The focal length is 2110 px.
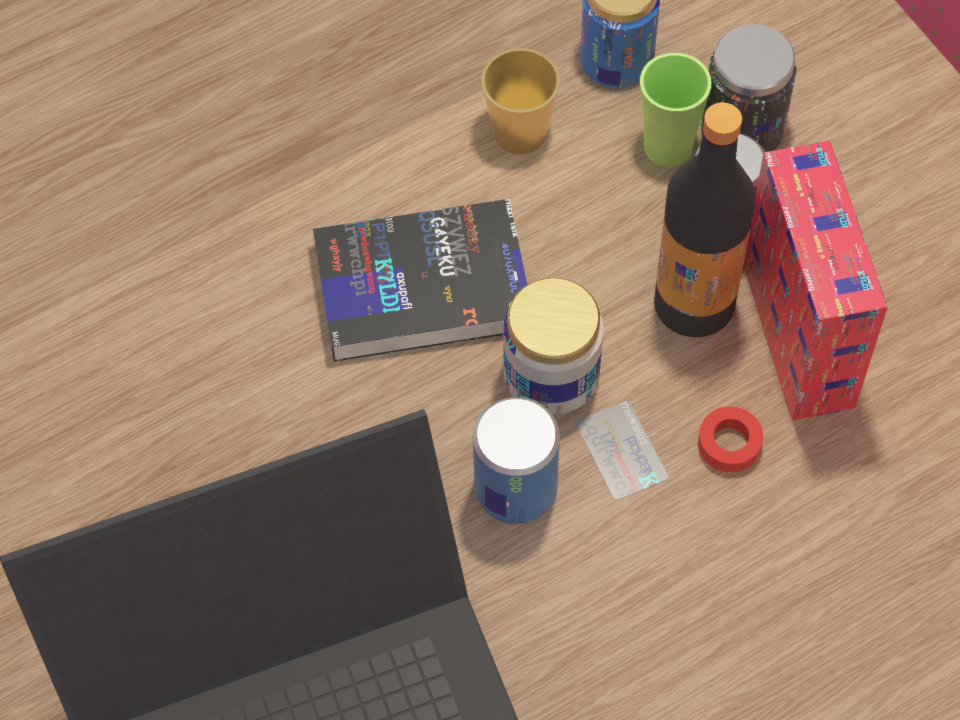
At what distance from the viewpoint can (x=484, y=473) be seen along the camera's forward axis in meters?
1.799

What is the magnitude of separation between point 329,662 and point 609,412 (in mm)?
345

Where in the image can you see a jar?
(754,80)

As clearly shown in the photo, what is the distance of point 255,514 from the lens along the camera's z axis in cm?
168.8

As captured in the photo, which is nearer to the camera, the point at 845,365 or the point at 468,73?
the point at 845,365

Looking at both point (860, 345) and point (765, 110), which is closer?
point (860, 345)

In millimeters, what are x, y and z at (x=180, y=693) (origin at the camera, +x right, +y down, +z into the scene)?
(-252, 281, 1779)

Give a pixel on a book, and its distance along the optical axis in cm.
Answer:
(419, 278), 195.5 cm

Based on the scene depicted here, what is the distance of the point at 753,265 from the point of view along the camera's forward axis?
1948 mm

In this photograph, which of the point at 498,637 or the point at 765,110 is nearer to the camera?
the point at 498,637

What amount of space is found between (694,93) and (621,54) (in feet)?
0.277

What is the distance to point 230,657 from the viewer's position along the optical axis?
5.816ft

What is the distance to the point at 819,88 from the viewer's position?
2.085m

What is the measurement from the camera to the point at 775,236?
6.041 feet

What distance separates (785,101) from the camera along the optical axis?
6.484 feet

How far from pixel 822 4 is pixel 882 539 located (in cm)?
58.6

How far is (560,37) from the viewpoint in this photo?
10.681ft

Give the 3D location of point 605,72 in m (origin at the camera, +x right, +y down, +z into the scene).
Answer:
(0.123, -0.281, 2.063)

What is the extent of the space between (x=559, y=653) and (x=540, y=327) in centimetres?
28.2
